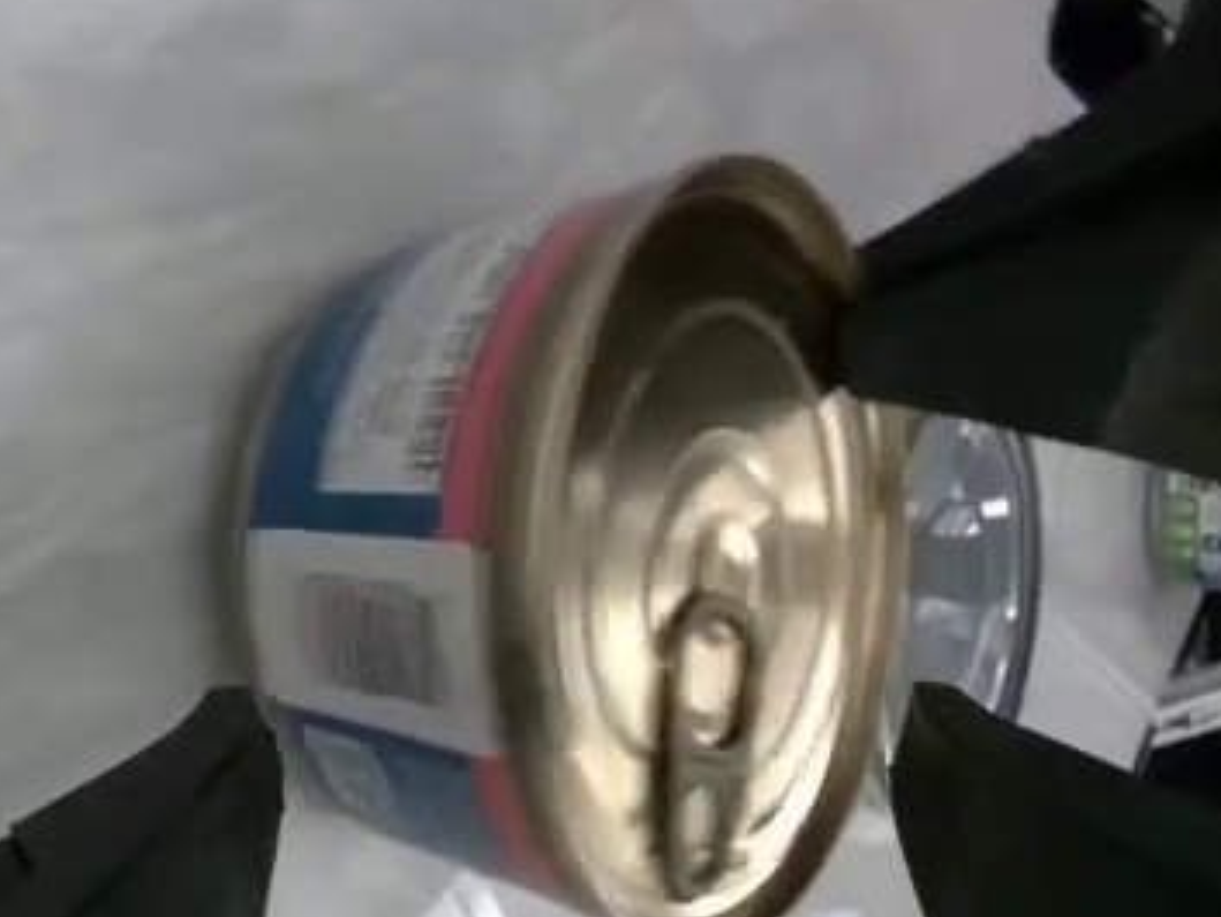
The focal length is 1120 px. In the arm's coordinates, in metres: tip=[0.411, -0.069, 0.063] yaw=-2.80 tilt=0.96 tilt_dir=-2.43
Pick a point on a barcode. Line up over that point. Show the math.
Barcode: pixel (368, 617)
Going straight down, the gripper lands at: (584, 749)
Offset right in the image ≈ -0.016 m
Offset up in the image ≈ 0.013 m
Image right, in the arm's axes = (cos(yaw), sin(yaw)) = (cos(-2.80), sin(-2.80)) = (-0.942, -0.335)
Image up, in the arm's axes = (-sin(yaw), cos(yaw)) = (0.335, -0.942)
Move = offset right × image right + offset up × image up = -0.016 × (-0.942, -0.335) + 0.013 × (0.335, -0.942) = (0.019, -0.007) m
New position = tip + move = (0.411, -0.069) + (0.019, -0.007) = (0.430, -0.076) m
Length of the move = √(0.019² + (-0.007)²) = 0.02025 m
Lined up already (within 0.02 m)? 0.02025 ≥ 0.02, so no
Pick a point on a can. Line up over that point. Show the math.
Can: pixel (575, 524)
Going straight down, the gripper lands at: (584, 749)
Offset right in the image ≈ -0.008 m
Offset up in the image ≈ 0.022 m
Image right, in the arm's axes = (cos(yaw), sin(yaw)) = (cos(-2.80), sin(-2.80)) = (-0.942, -0.335)
Image up, in the arm's axes = (-sin(yaw), cos(yaw)) = (0.335, -0.942)
Move = offset right × image right + offset up × image up = -0.008 × (-0.942, -0.335) + 0.022 × (0.335, -0.942) = (0.015, -0.018) m
New position = tip + move = (0.411, -0.069) + (0.015, -0.018) = (0.426, -0.087) m
Length of the move = √(0.015² + (-0.018)²) = 0.023 m
Lined up already (within 0.02 m)? 0.023 ≥ 0.02, so no
